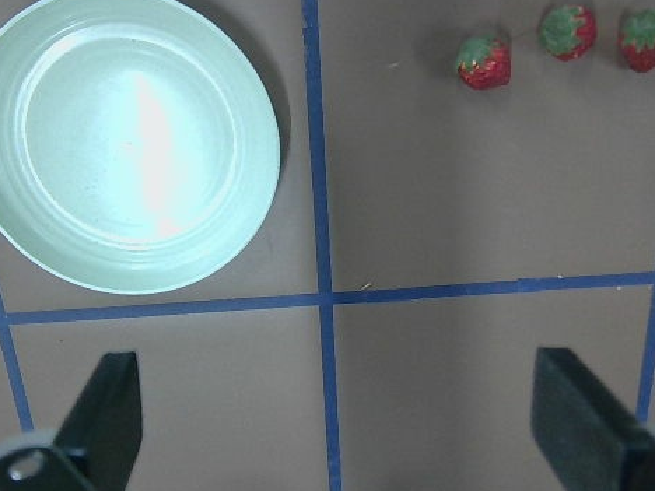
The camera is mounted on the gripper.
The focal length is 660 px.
<question>If the mint-green plate at x=123, y=143 were slid straight up to the top edge of the photo, would it still be in the left half?</question>
<answer>yes</answer>
<question>If you read the photo like a line of English text, does the strawberry at x=648, y=37 come after or before the middle?</question>
<answer>after</answer>
<question>If I flick the strawberry at x=648, y=37 sideways toward whichever left-or-right border of the image is closest, does it go left or right?</question>
<answer>right</answer>
